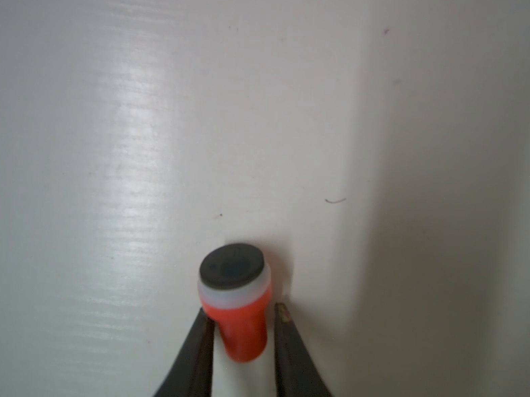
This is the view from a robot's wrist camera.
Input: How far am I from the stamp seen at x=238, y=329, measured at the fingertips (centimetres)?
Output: 1.5 cm
